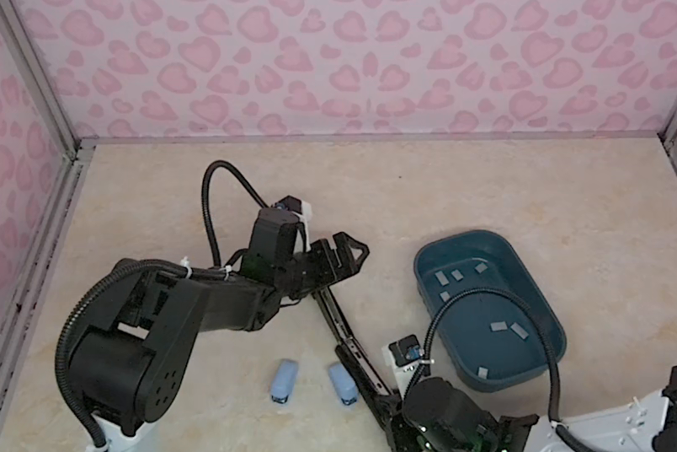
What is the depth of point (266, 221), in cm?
81.5
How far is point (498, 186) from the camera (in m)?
1.16
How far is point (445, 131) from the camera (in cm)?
126.4
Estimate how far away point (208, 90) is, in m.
1.18
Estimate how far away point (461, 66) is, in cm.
114.3
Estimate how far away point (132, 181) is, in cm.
118.9
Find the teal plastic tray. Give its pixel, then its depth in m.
(487, 336), 0.960 m
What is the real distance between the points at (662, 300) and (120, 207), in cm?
93.3
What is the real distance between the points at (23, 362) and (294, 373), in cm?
41.3
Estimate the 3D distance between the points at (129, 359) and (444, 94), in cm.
82.6
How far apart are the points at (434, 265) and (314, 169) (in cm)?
30.3
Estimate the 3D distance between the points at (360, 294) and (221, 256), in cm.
26.8
